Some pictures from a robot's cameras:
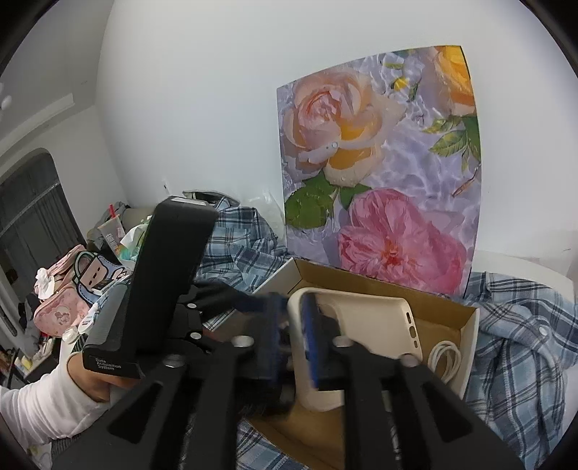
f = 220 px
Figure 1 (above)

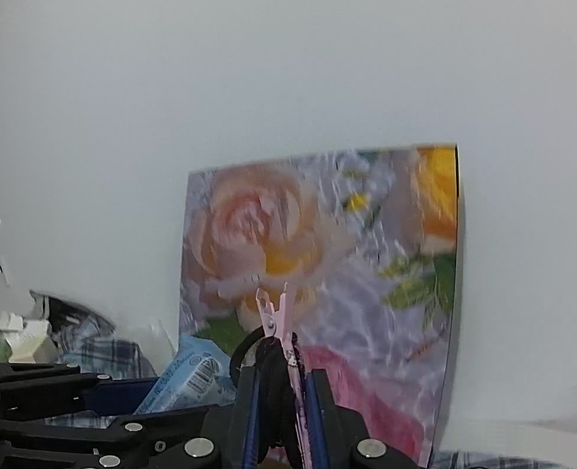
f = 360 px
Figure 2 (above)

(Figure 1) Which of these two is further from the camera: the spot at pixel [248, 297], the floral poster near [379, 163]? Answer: Between the spot at pixel [248, 297] and the floral poster near [379, 163], the greater distance from the camera belongs to the floral poster near [379, 163].
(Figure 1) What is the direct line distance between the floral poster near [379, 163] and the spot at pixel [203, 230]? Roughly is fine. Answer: Measured point to point, the floral poster near [379, 163] and the spot at pixel [203, 230] are 227 millimeters apart.
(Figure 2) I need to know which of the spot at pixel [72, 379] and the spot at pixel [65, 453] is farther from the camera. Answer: Of the spot at pixel [72, 379] and the spot at pixel [65, 453], the camera is farther from the spot at pixel [72, 379].
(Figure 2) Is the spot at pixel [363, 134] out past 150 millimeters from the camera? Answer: yep
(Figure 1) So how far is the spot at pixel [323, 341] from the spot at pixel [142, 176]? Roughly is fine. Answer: The spot at pixel [142, 176] lies at a distance from the spot at pixel [323, 341] of about 1554 millimeters.
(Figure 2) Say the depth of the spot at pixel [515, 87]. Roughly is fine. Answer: The camera is separated from the spot at pixel [515, 87] by 279 millimeters.
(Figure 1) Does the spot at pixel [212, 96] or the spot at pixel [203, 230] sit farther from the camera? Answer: From the camera's viewpoint, the farther of the spot at pixel [212, 96] and the spot at pixel [203, 230] is the spot at pixel [212, 96].
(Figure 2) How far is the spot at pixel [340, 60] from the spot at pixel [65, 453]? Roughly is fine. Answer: The vector from the spot at pixel [340, 60] to the spot at pixel [65, 453] has a length of 390 millimeters.
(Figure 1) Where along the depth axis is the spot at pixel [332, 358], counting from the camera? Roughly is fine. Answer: The spot at pixel [332, 358] is at a depth of 78 millimeters.
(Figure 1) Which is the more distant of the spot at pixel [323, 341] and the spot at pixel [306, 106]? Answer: In terms of distance to the camera, between the spot at pixel [323, 341] and the spot at pixel [306, 106] the larger belongs to the spot at pixel [306, 106].
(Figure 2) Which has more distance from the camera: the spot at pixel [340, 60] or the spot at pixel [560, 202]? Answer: Of the spot at pixel [560, 202] and the spot at pixel [340, 60], the more distant from the viewpoint is the spot at pixel [340, 60].
